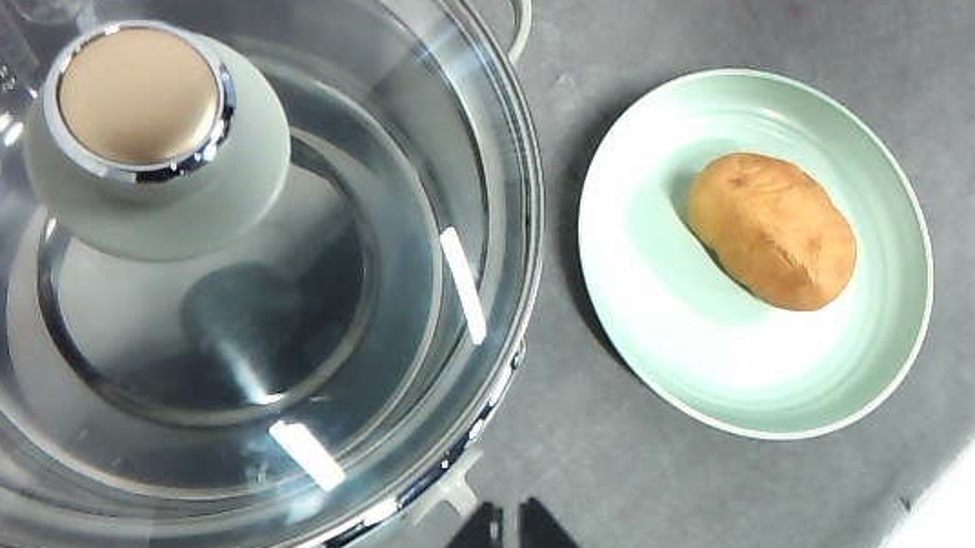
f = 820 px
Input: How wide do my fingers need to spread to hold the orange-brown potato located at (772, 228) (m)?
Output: Around 0.07 m.
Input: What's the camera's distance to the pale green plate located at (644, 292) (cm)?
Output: Around 45 cm.
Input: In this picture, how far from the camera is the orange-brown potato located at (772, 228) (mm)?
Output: Around 420 mm.
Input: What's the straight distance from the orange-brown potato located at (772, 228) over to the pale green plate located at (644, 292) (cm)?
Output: Around 7 cm.
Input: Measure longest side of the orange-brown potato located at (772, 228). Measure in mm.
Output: Around 95 mm.
